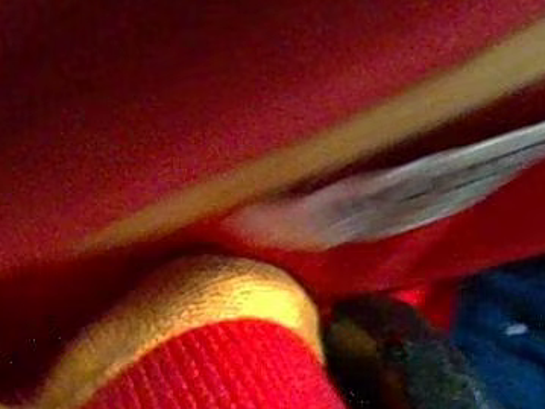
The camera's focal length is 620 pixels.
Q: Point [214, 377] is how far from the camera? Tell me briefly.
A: Roughly 5.8 centimetres.
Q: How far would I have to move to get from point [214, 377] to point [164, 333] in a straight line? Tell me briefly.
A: Roughly 1.0 centimetres in a straight line.
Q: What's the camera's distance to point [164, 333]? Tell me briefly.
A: I'd estimate 6.6 centimetres.
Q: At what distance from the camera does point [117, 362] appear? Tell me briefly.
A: Somewhere near 6.5 centimetres.
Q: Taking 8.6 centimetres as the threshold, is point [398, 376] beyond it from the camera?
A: no
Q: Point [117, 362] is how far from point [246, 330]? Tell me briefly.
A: My estimate is 1.5 centimetres.
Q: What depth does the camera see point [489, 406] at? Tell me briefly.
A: Roughly 6.5 centimetres.
